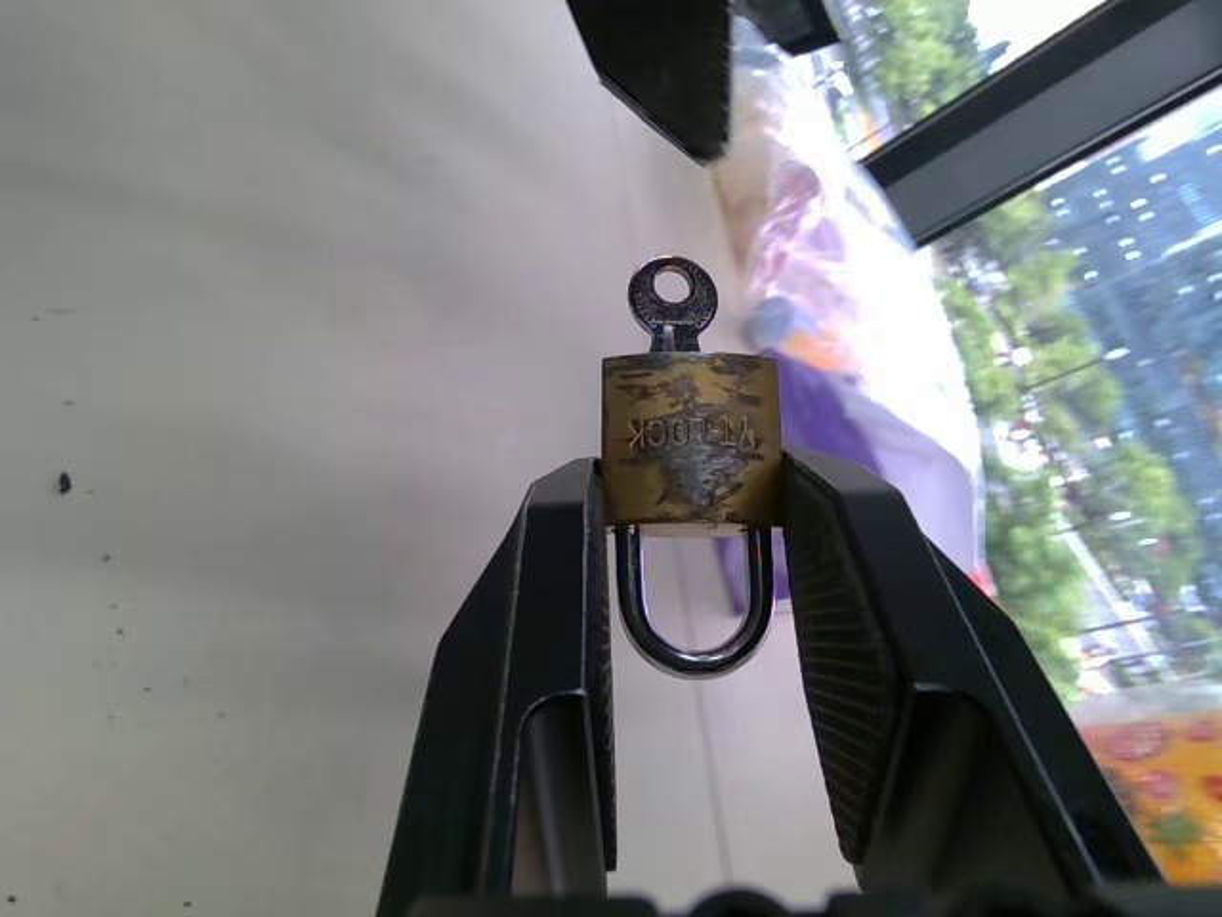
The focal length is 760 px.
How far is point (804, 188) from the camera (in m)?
0.480
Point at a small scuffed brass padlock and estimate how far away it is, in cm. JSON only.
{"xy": [690, 415], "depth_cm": 10.0}
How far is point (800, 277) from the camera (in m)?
0.448
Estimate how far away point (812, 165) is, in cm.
48.9
